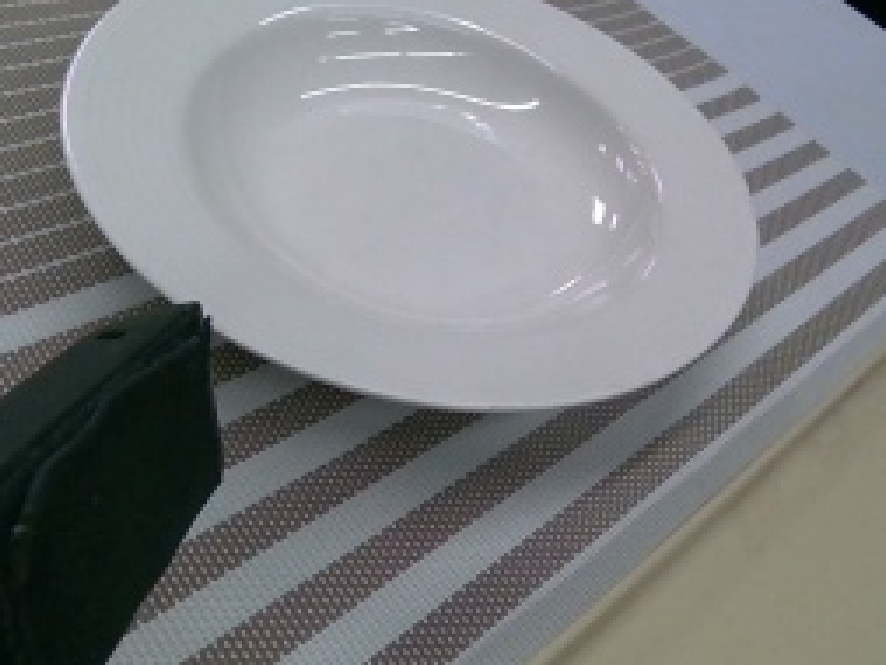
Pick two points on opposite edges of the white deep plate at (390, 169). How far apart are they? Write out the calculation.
True span ≈ 20.1 cm
Opposite edges: (70, 69), (744, 294)
Span in the image = √((744 - 70)² + (294 - 69)²) = 711 px
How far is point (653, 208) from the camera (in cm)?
26.0
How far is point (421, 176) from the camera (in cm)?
26.8
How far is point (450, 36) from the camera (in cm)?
29.8
